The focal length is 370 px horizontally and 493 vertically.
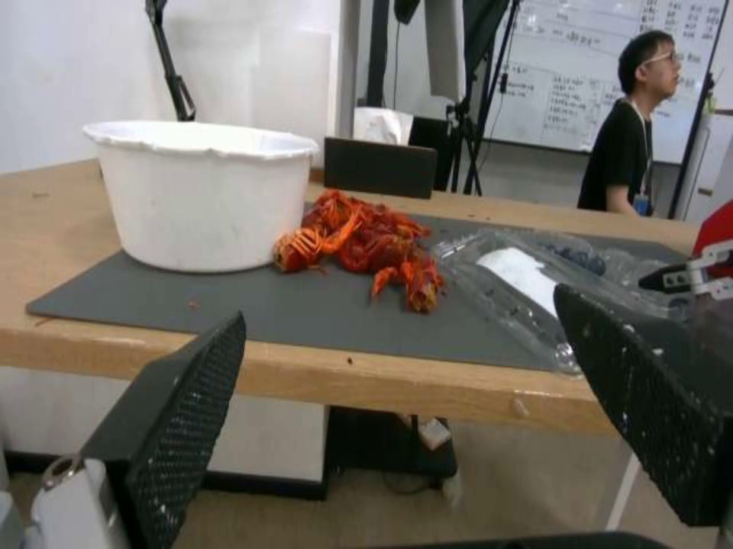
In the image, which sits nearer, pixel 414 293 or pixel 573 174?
pixel 414 293

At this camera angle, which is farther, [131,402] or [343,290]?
[343,290]

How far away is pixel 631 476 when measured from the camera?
3.136 ft

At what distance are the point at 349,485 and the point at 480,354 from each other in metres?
1.025

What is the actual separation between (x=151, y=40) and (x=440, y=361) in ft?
2.783

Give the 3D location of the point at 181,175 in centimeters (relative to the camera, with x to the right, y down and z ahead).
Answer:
(-15.6, -6.5, 31.1)

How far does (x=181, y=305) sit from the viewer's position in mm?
302

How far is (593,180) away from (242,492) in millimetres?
1907

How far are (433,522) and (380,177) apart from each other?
2.657ft

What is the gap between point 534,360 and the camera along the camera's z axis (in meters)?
0.286

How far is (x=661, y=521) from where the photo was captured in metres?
1.186

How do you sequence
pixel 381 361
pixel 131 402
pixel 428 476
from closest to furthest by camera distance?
pixel 131 402, pixel 381 361, pixel 428 476

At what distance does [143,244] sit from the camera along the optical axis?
0.344 m

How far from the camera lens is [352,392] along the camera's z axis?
0.257 m

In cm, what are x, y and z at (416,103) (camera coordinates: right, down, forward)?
(36.2, -93.7, 264.7)

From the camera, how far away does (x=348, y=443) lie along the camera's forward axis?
1.230m

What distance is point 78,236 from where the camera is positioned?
0.404m

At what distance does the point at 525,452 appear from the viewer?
137.9 cm

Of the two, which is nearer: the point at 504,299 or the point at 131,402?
the point at 131,402

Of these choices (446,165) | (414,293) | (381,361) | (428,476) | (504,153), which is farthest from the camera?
(504,153)

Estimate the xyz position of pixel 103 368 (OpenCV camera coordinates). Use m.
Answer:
(-0.185, 0.048, 0.258)

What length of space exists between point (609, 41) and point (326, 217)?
2.703m
